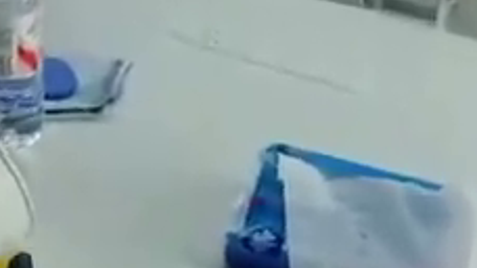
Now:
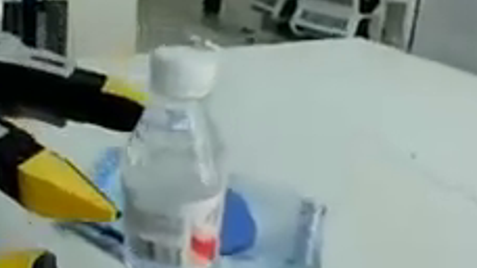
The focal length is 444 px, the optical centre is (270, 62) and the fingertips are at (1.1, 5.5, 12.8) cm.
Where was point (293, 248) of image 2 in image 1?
[104, 86]
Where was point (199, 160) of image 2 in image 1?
out of view
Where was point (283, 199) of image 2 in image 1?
[99, 62]
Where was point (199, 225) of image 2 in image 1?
[24, 36]
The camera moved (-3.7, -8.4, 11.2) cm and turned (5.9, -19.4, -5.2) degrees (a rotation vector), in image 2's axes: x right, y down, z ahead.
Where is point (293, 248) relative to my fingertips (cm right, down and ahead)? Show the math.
Match in image 1: (104, 86)
Lens distortion: too large to triangulate
Estimated depth: about 32.4 cm
Right of the camera: about 1.8 cm
Down from the camera: about 14.5 cm
Offset = (right, down, depth) - fingertips = (1.8, 14.5, 32.4) - (1.1, 5.5, 12.8) = (0.7, 9.0, 19.6) cm
Is that point where the fingertips would close? no
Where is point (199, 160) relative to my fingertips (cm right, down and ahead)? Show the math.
Match in image 1: out of view, so can't triangulate
Estimated depth: about 21.2 cm
Right of the camera: about -3.5 cm
Down from the camera: about 4.8 cm
Offset = (right, down, depth) - fingertips = (-3.5, 4.8, 21.2) - (1.1, 5.5, 12.8) = (-4.6, -0.7, 8.4) cm
Is that point where the fingertips would close? no
